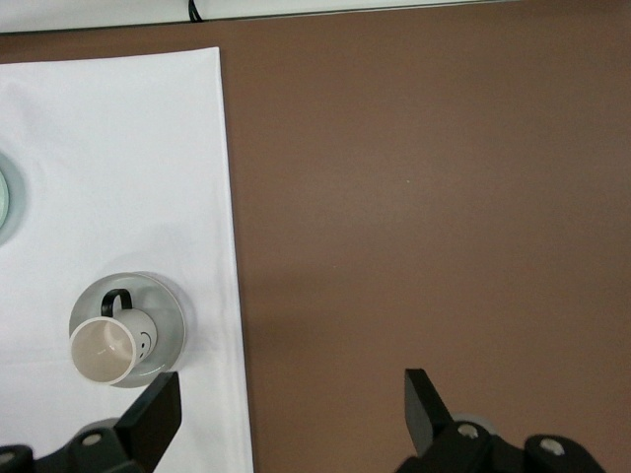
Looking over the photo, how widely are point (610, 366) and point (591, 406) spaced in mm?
72

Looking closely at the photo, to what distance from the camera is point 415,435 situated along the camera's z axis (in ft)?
0.43

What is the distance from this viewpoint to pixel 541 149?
59.9cm

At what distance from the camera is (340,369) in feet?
2.00

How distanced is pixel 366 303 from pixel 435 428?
0.50 meters

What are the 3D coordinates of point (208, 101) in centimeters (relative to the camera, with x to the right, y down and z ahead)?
(-17.4, -21.8, 60.3)

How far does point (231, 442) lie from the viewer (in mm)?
614

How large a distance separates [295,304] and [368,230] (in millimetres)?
166

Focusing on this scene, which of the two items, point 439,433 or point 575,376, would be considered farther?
point 575,376

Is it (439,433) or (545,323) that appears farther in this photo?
(545,323)

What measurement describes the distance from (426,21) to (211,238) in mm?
484

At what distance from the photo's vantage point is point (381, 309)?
60.8 centimetres

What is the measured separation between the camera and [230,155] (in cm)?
60.5

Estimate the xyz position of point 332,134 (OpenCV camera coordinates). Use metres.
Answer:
(0.023, -0.164, 0.602)

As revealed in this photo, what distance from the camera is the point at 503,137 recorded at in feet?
1.97

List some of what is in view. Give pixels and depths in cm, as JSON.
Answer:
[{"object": "mug", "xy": [106, 347], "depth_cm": 60.7}, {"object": "plate", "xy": [167, 320], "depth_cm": 60.8}]

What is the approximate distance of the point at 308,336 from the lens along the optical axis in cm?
61.0
